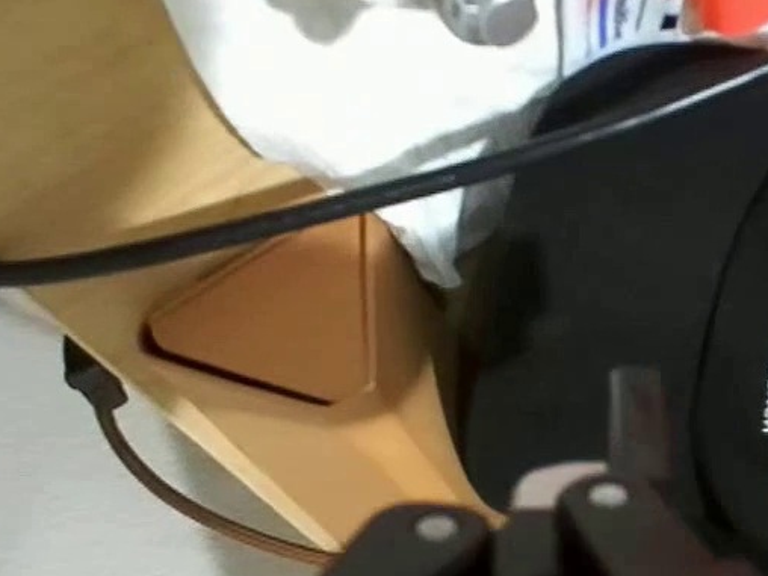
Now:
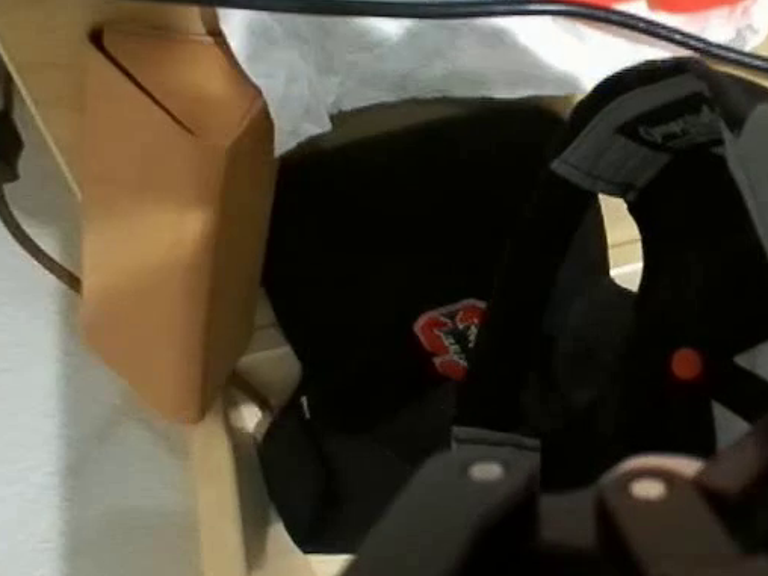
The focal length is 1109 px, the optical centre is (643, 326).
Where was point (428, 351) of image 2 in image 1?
hidden
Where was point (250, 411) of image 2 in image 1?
out of view
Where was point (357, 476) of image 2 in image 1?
out of view
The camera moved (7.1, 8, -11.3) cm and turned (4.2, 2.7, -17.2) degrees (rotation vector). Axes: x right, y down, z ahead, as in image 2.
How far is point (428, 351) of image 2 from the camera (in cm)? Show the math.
In image 1: hidden, so can't triangulate
Depth ≈ 52.2 cm
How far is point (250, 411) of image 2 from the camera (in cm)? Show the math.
In image 1: out of view, so can't triangulate
Depth ≈ 55.5 cm
